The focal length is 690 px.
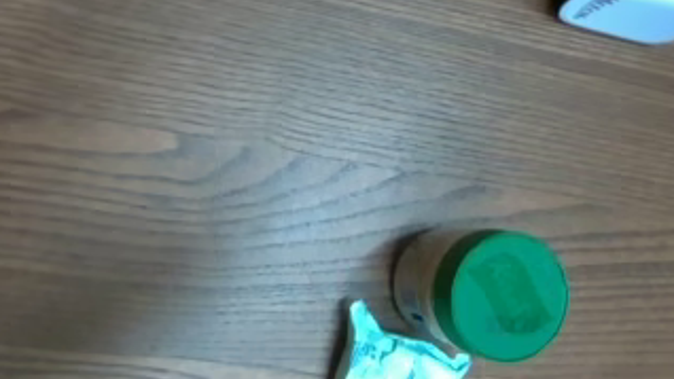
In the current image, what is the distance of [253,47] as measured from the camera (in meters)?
0.393

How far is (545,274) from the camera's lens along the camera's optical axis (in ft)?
1.116

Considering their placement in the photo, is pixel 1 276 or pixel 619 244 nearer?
pixel 1 276

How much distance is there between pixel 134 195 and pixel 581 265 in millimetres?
280

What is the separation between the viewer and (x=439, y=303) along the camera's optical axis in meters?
0.336

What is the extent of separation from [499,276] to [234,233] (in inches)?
5.79

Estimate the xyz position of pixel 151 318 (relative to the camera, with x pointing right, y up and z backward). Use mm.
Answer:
(-101, -71, -372)

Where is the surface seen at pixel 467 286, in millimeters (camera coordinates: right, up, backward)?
(63, -47, -330)

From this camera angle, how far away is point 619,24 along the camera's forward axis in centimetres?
43.3

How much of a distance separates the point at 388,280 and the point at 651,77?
0.228 m

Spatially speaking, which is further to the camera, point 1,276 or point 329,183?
point 329,183

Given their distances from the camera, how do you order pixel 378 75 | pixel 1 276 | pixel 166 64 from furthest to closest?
pixel 378 75 → pixel 166 64 → pixel 1 276

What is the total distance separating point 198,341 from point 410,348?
11.7cm

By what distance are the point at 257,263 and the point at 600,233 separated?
22.6 centimetres

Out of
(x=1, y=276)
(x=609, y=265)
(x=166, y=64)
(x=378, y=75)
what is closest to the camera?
(x=1, y=276)

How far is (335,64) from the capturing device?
1.329 ft

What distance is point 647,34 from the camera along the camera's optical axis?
440 mm

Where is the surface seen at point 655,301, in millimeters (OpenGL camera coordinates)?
(216, -76, -455)

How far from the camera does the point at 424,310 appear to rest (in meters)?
0.353

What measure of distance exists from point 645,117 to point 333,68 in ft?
0.707

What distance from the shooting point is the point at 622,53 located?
0.455 metres

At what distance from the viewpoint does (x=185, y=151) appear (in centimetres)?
38.1

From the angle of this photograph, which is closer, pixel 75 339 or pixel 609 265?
pixel 75 339
